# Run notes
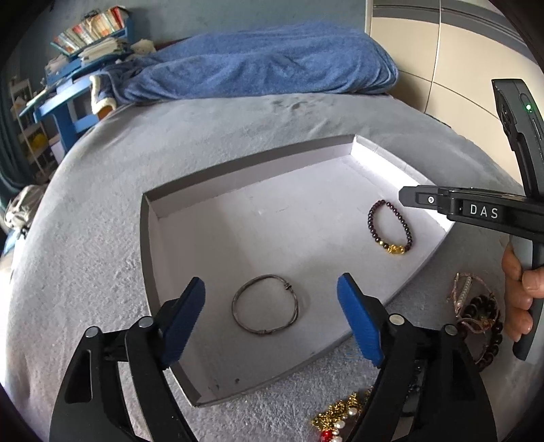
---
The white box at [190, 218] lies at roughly 203 millimetres from the camera.
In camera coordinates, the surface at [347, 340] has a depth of 123 millimetres.
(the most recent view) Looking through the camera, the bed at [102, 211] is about 212 millimetres away.
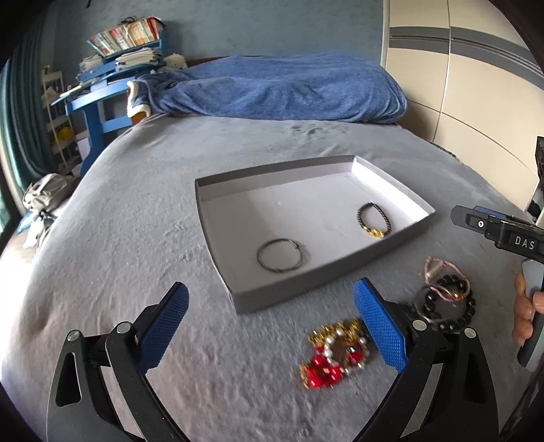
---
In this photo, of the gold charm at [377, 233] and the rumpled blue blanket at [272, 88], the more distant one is the rumpled blue blanket.
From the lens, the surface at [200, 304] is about 170 millimetres away.
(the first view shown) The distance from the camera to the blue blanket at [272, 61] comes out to 658 millimetres.
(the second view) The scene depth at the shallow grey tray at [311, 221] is 263 millimetres.
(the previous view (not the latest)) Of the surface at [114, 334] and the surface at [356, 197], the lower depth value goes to the surface at [114, 334].
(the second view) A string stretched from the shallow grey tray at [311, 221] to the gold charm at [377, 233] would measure 85 millimetres.
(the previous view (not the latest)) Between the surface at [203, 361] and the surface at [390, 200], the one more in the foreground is the surface at [203, 361].
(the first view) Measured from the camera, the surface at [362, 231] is 191 millimetres away.
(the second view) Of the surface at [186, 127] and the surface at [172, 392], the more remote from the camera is the surface at [186, 127].
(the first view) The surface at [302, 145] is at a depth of 245 millimetres.
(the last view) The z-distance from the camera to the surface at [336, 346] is 140 millimetres.
